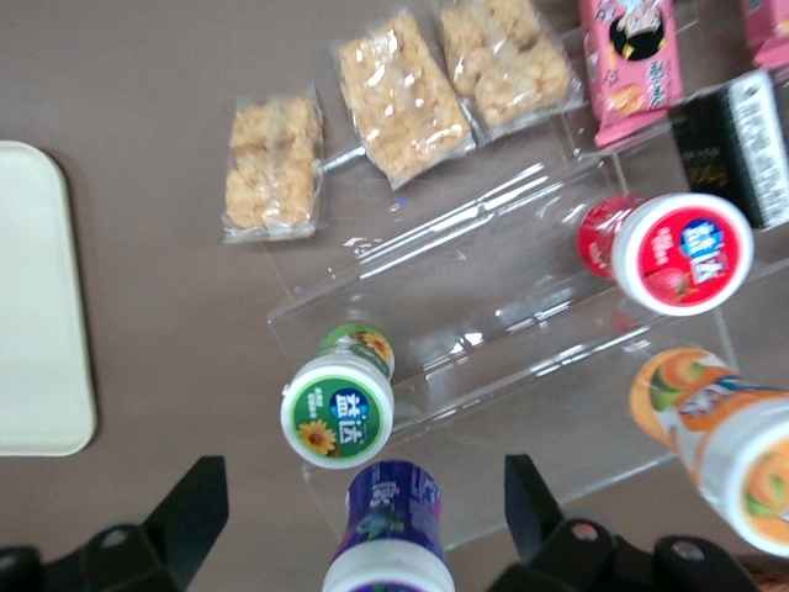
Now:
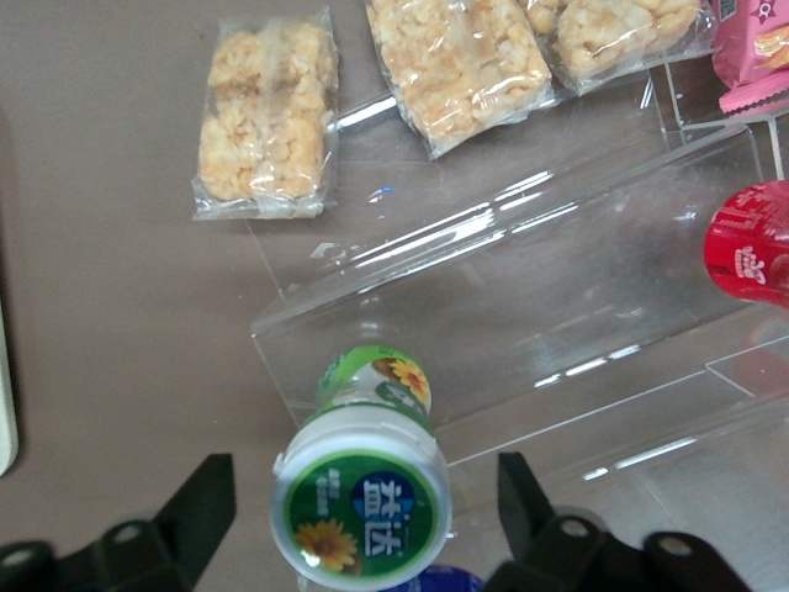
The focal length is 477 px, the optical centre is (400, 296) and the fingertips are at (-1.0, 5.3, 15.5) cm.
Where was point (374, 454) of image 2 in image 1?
[342, 378]
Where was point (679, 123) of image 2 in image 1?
[575, 153]
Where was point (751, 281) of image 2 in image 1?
[599, 265]
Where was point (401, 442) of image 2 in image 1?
[358, 371]
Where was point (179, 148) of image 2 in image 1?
[211, 192]
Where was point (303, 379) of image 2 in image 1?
[305, 350]
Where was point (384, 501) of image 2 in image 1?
[349, 407]
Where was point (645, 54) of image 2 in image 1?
[536, 109]
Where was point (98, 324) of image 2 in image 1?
[154, 326]
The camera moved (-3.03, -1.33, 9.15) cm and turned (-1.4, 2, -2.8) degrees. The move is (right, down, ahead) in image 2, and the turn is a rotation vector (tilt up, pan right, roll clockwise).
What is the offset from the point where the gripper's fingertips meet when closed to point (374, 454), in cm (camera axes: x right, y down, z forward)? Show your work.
Match in image 1: (342, 378)
Lens distortion: small
Without the rotation = (342, 378) rotated by (1.4, -2, 2.8) degrees = (322, 363)
Disparity in y = 363 − 454 = -91 px
Pixels from centre = 363 − 296 = 67 px
Depth = (focal length × move down − pixels from centre × move ahead) ÷ disparity = (477 × (-1.33) − 67 × 9.15) ÷ (-91) = (-634.41 − 613.05) ÷ (-91) = -1247.46 ÷ (-91) = 13.7 cm
Right of the camera = (x − centre x) × depth ÷ focal length = (374 − 400) × 13.7 ÷ 477 = -0.7 cm
Down from the camera = (y − centre y) × depth ÷ focal length = (454 − 296) × 13.7 ÷ 477 = 4.5 cm
Offset = (right, down, depth) − fingertips = (-0.7, 4.5, 13.7) − (-1.0, 5.3, 15.5) = (0.3, -0.8, -1.8) cm
If I closed now, would that point be between the fingertips? yes
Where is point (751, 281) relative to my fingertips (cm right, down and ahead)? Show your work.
Match in image 1: (599, 265)
Lens distortion: small
Without the rotation = (599, 265) rotated by (1.4, -2, 2.8) degrees = (582, 263)
Disparity in x = 582 − 751 = -169 px
Pixels from centre = 582 − 400 = 182 px
Depth = (focal length × move right − pixels from centre × move ahead) ÷ disparity = (477 × (-3.03) − 182 × 9.15) ÷ (-169) = (-1445.31 − 1665.3) ÷ (-169) = -3110.61 ÷ (-169) = 18.4 cm
Right of the camera ≈ 13.7 cm
Down from the camera ≈ -0.6 cm
Offset = (right, down, depth) − fingertips = (13.7, -0.6, 18.4) − (-1.0, 5.3, 15.5) = (14.7, -5.9, 2.9) cm
If I closed now, would that point be between the fingertips? no
